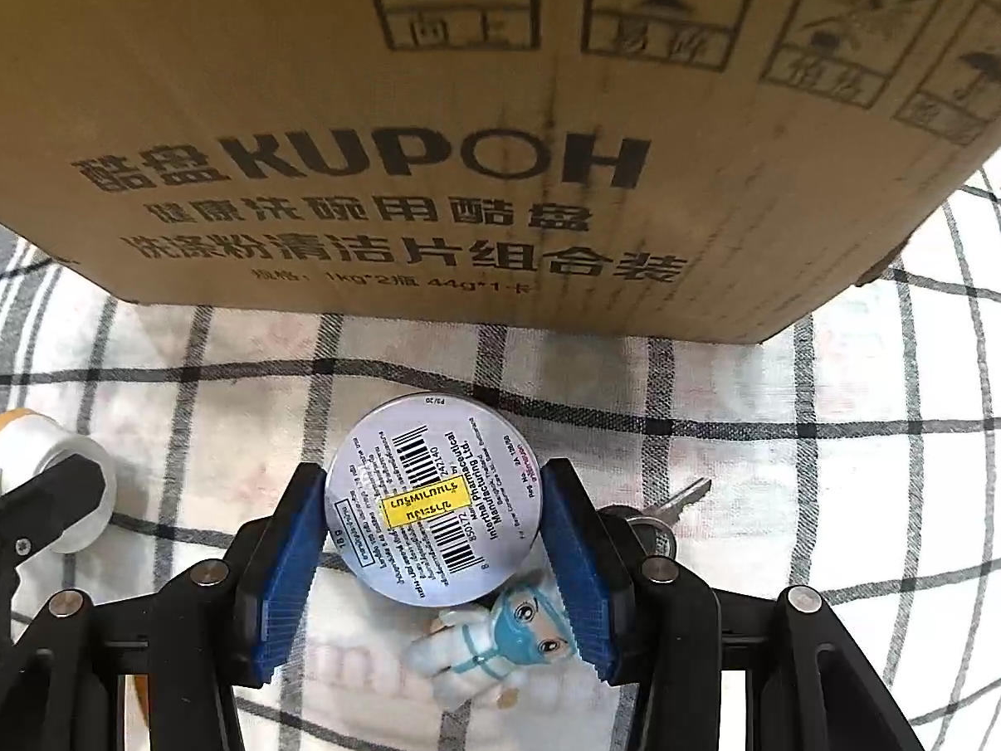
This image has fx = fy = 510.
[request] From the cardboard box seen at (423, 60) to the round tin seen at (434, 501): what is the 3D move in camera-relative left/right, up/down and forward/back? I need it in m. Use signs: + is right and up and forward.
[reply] [0.002, -0.064, 0.049]
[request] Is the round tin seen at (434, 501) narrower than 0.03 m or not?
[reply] no
